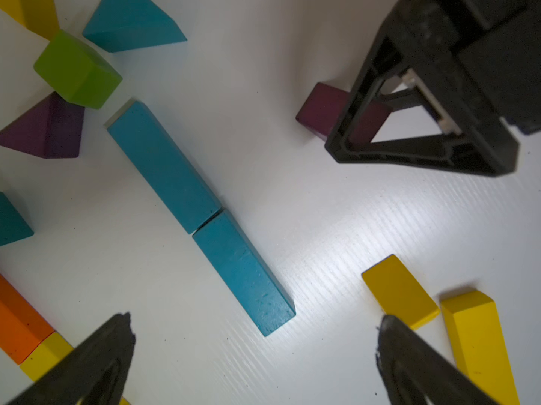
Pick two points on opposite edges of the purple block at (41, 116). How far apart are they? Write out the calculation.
Actual size ≈ 3.7 cm
Endpoints: (31, 154), (48, 95)
Apparent size = √((48 - 31)² + (154 - 95)²) = 61 px
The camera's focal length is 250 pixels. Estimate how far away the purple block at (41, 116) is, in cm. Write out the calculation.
Distance = focal length × actual size / apparent size = 250 × 3.7 / 61 = 15.2 cm
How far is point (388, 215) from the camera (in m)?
0.19
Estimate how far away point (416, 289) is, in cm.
17.2
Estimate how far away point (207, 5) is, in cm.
17.4
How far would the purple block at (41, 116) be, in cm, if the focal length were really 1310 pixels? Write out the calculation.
Distance = focal length × actual size / apparent size = 1310 × 3.7 / 61 = 79.5 cm
